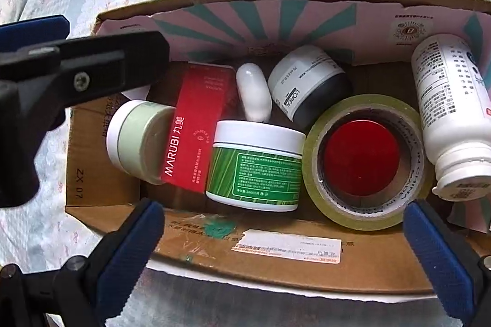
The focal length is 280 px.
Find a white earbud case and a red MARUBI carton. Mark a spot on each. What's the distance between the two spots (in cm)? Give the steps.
White earbud case: pixel (253, 93), depth ≈ 20.0 cm
Red MARUBI carton: pixel (197, 130), depth ≈ 21.5 cm
Offset in the image plane ≈ 5.3 cm
Depth offset = 21.5 - 20.0 = 1.5 cm
Distance = √(offset in the image plane² + depth offset²) = √(5.3² + 1.5²) = 5.5 cm
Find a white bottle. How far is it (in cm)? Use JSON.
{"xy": [456, 107], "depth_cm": 13.2}
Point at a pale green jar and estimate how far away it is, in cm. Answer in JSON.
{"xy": [139, 139], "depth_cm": 19.4}
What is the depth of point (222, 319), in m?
0.216
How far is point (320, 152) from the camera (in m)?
0.194
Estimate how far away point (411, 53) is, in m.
0.195
